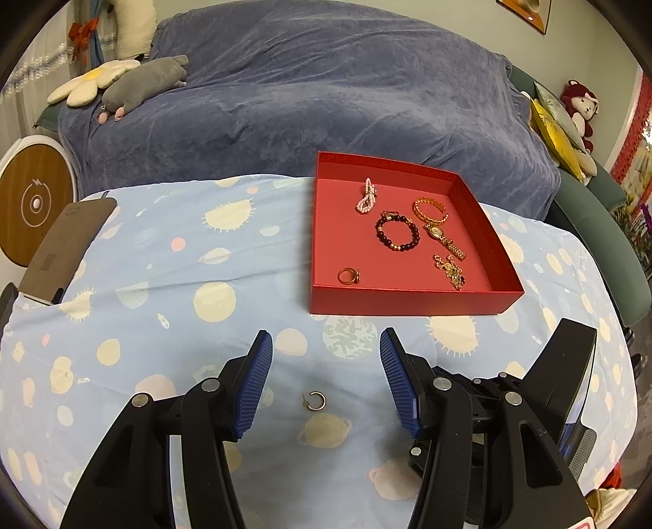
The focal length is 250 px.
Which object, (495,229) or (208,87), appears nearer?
(495,229)

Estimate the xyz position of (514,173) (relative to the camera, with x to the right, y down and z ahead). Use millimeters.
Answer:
(757, -406, 754)

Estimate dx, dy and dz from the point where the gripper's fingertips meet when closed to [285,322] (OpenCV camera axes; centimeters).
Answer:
(-3.9, 1.1, 10.1)

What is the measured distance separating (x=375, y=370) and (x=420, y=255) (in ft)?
0.530

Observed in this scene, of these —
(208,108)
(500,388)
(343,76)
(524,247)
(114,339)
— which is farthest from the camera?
(343,76)

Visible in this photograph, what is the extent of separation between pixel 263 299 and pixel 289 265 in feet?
0.165

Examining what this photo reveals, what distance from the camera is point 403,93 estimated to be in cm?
82.6

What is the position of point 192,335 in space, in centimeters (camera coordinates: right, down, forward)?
(-12.7, 5.9, 20.8)

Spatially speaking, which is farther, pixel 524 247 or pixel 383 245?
pixel 524 247

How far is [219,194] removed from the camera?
32.8 cm

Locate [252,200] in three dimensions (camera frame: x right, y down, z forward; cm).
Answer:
(-10.4, -10.1, 32.9)

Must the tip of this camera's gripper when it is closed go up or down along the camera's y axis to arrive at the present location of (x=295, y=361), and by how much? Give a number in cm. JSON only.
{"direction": "down", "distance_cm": 4.1}

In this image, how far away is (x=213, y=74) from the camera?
2.584ft

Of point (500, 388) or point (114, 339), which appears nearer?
point (500, 388)

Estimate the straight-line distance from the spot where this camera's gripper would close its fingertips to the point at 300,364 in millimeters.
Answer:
93

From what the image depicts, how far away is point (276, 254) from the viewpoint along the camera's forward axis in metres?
0.278

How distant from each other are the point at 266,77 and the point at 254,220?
898mm

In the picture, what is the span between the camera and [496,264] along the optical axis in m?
0.276

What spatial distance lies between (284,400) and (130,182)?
0.968 meters

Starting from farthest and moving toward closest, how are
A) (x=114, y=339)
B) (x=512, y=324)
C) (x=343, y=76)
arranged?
1. (x=343, y=76)
2. (x=512, y=324)
3. (x=114, y=339)

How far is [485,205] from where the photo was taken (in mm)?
417

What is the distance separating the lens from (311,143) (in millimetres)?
697

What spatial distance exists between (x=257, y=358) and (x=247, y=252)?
195 mm

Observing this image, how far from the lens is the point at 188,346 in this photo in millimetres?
201

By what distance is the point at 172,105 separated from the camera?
60.6 centimetres

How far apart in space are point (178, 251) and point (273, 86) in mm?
840

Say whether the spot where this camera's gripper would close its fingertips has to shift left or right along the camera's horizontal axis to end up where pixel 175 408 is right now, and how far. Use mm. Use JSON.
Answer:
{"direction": "left", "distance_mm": 53}
